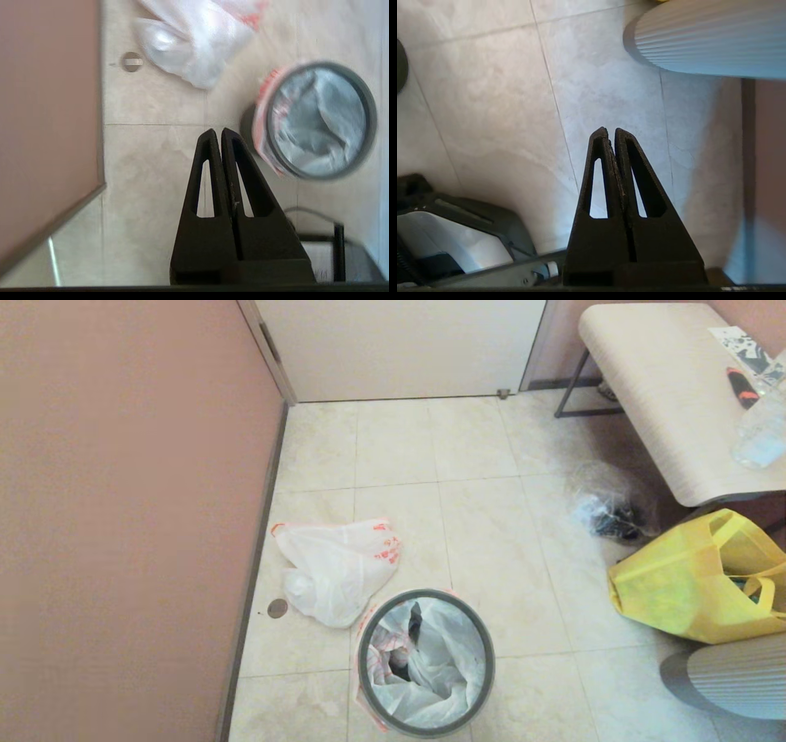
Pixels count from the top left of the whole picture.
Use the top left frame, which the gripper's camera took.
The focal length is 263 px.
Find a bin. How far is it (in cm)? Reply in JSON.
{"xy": [371, 117], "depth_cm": 56.1}
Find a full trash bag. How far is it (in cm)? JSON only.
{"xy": [195, 44], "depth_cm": 64.5}
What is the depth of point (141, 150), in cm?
78.7
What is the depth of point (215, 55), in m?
0.711
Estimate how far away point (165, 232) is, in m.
0.795
